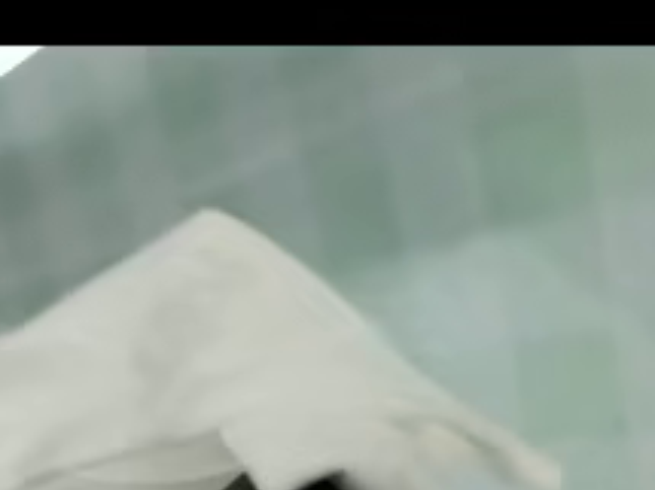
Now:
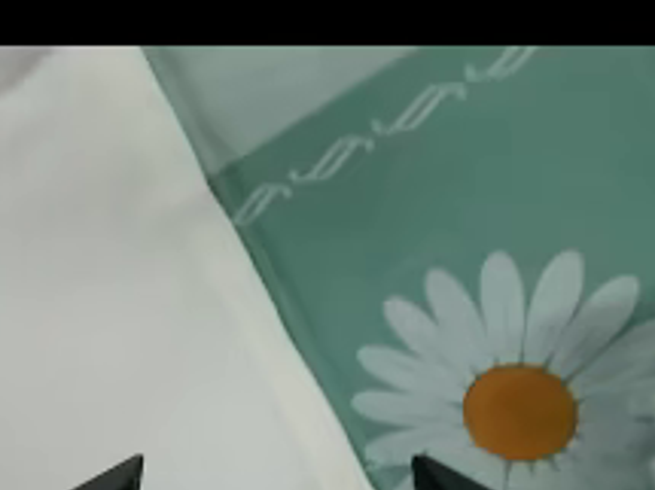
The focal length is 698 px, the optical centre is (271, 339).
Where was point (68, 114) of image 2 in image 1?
[439, 356]
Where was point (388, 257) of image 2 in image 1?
out of view
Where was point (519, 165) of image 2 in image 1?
out of view
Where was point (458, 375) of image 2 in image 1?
out of view
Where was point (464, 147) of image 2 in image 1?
out of view
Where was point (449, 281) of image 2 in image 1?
out of view
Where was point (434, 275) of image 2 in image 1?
out of view
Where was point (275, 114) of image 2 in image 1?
out of view
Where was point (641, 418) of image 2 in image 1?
out of view
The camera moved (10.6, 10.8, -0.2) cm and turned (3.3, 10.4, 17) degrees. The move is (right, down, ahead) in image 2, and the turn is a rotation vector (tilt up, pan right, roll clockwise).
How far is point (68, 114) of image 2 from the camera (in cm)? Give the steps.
Match in image 1: (439, 356)
Lens distortion: small
With the camera's turn undone = (439, 356) rotated by (-3.3, -10.4, -17) degrees = (315, 365)
Parallax in y = 365 - 114 = 251 px
Pixels from centre = 365 - 339 = 26 px
Depth = (focal length · move down - pixels from centre · move ahead) / parallax = (698 · 10.8 - 26 · (-0.2)) / 251 = (7538.4 - (-5.2)) / 251 = 7543.6 / 251 = 30.1 cm
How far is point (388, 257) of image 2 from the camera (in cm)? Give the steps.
Match in image 1: out of view, so can't triangulate
Estimated depth ≈ 25.5 cm
